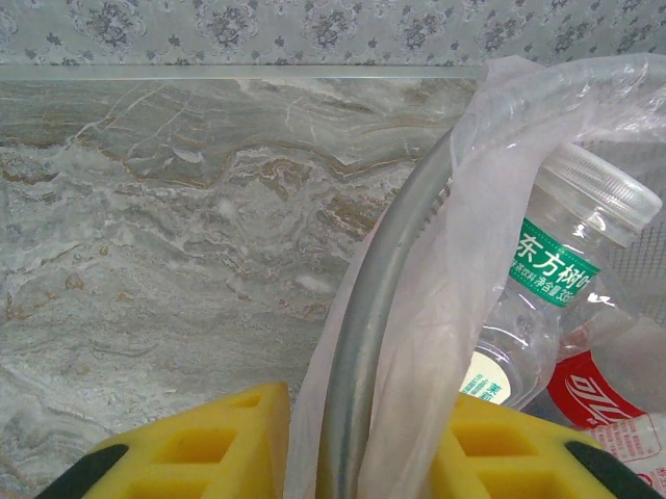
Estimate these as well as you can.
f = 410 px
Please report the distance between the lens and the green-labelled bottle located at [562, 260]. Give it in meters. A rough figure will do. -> 0.14 m
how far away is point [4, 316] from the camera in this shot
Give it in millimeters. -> 314 mm
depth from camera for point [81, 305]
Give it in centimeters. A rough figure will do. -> 33 cm
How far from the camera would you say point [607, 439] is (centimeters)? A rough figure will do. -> 21 cm
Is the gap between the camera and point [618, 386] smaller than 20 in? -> yes
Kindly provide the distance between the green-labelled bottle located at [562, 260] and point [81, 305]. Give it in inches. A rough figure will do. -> 14 in
